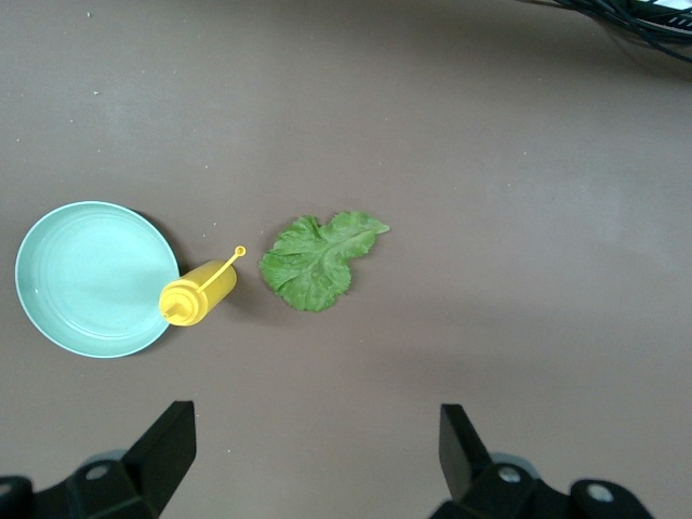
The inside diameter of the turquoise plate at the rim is 0.183 m.
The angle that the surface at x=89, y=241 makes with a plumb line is 87°.
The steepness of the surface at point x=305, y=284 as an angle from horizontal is 6°.
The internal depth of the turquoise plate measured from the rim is 0.019 m.
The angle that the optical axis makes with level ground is 81°.
